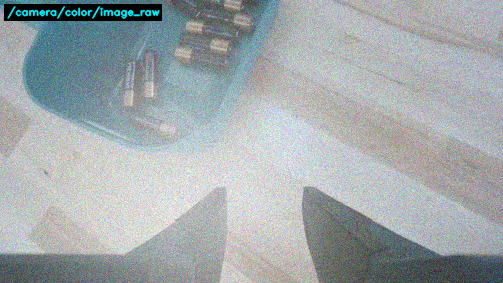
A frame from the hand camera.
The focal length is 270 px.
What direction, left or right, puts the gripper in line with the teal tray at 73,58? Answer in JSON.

{"estimate": "left"}

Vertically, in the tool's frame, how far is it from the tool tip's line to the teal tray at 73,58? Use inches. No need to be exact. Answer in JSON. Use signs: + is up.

{"up_in": 2}

